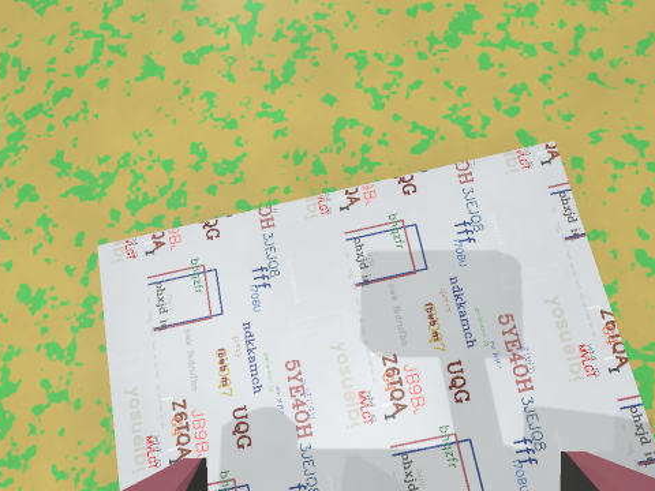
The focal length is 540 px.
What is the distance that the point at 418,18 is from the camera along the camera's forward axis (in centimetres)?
31.1

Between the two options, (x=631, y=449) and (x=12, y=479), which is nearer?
(x=631, y=449)

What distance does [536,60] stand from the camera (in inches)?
11.66

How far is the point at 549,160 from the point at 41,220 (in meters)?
0.274

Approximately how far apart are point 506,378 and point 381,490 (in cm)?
7.4

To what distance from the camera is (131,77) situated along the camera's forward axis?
325 millimetres

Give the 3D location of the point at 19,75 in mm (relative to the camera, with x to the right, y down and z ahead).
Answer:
(-187, -104, 335)

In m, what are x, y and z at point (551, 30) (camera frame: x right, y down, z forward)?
(0.125, -0.120, 0.299)

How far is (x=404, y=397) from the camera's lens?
242 millimetres

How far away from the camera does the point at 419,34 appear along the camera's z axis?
309 millimetres

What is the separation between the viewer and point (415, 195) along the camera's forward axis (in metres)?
0.264

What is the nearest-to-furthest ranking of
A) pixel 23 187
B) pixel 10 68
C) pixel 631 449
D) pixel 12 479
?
pixel 631 449, pixel 12 479, pixel 23 187, pixel 10 68

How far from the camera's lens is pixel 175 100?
0.318 meters

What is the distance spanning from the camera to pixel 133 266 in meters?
0.273

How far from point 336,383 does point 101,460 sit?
0.127 meters

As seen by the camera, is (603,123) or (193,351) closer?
(193,351)

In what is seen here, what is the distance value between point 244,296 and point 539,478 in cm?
15.3
